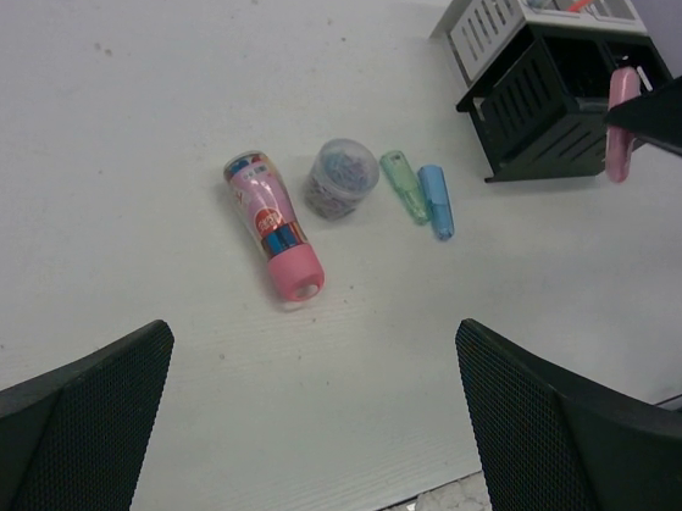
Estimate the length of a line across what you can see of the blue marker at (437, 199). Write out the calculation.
Real size ≈ 8.6 cm
Endpoints: (428, 164), (447, 239)
Apparent size = √((447 − 428)² + (239 − 164)²) = 77 px
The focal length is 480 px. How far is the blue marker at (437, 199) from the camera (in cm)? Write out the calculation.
Depth = focal length × real size ÷ apparent size = 480 × 8.6 ÷ 77 = 53.6 cm
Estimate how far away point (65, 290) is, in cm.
36.2
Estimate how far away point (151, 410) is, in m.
0.136
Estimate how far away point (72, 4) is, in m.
0.454
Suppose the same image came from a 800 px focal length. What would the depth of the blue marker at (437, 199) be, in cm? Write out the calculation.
Depth = focal length × real size ÷ apparent size = 800 × 8.6 ÷ 77 = 89.4 cm
